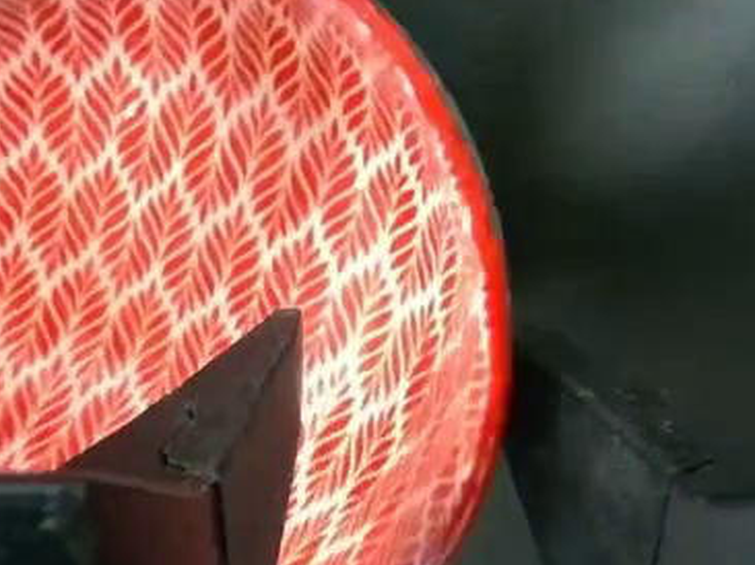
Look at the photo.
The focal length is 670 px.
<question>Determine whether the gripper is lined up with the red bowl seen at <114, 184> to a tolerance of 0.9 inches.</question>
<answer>no</answer>
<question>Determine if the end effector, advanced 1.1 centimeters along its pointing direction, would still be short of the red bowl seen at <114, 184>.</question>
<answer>yes</answer>
